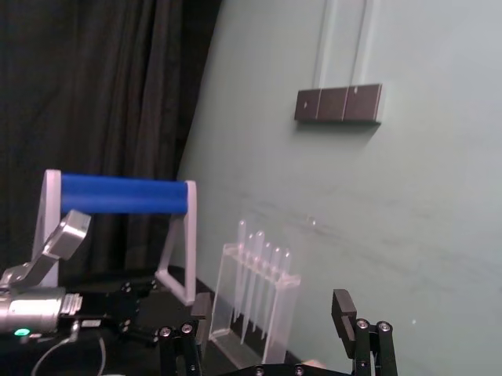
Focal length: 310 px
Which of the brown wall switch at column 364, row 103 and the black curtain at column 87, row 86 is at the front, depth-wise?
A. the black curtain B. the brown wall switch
B.
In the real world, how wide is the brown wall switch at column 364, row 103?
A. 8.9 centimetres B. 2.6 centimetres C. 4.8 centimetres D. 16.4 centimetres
A.
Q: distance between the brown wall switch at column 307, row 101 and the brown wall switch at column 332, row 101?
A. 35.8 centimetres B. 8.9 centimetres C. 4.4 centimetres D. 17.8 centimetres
B.
